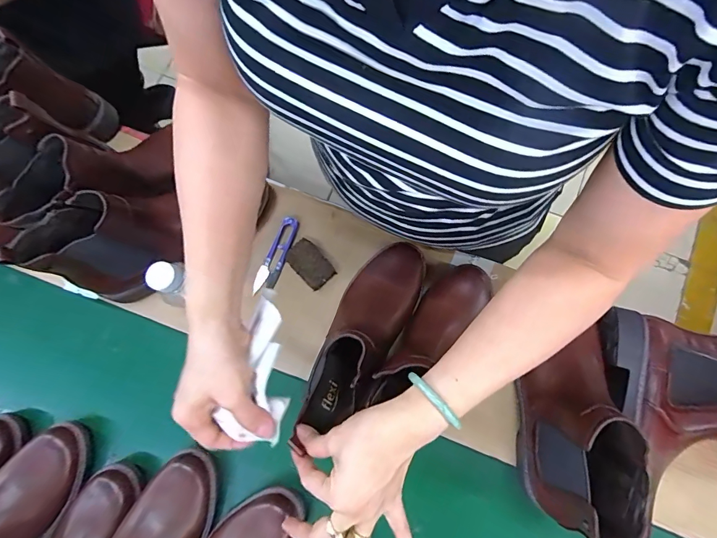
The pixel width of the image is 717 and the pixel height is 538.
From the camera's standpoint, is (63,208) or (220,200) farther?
(63,208)

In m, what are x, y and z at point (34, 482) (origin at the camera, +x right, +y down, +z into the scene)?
(-0.410, 0.273, 0.555)

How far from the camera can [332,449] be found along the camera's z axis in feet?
1.110

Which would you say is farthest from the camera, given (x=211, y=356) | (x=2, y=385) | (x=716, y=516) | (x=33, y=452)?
(x=2, y=385)

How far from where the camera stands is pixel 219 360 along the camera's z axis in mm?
347

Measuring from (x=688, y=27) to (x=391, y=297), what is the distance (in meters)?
0.394

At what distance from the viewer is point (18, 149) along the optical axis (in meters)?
0.506

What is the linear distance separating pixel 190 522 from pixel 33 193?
44.0 centimetres

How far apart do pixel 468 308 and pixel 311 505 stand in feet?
1.102

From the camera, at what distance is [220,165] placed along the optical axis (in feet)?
1.210

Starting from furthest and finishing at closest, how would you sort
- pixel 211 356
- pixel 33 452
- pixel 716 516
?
pixel 33 452 > pixel 716 516 > pixel 211 356

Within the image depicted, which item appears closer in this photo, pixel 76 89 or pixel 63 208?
pixel 63 208

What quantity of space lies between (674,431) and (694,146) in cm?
37.8

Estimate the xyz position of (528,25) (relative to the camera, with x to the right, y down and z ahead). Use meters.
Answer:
(0.077, -0.109, 0.175)

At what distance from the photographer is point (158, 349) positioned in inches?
28.06

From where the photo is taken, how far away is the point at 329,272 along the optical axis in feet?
1.880

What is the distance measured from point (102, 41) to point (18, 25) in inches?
5.59

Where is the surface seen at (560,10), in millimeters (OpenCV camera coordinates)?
(87, -110, 165)

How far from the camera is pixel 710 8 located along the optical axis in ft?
0.459

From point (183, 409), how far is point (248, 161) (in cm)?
22.5

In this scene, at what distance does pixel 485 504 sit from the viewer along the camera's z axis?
0.572 meters

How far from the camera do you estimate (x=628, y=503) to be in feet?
1.175

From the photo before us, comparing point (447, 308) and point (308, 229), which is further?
point (308, 229)
